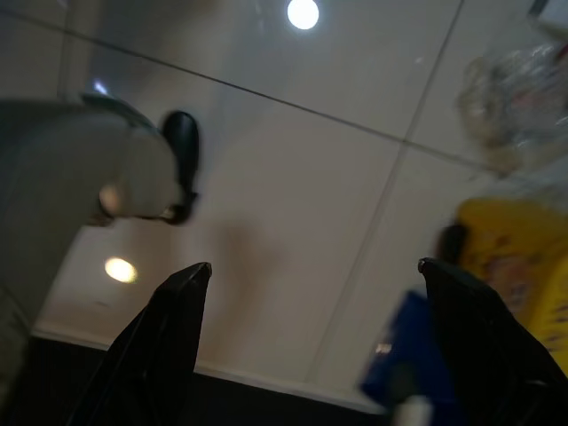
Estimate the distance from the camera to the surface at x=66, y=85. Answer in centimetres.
54.8
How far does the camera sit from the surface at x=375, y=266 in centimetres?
64.5
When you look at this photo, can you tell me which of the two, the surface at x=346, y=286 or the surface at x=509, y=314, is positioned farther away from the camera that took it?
surface at x=346, y=286
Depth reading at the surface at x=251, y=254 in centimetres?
62.8
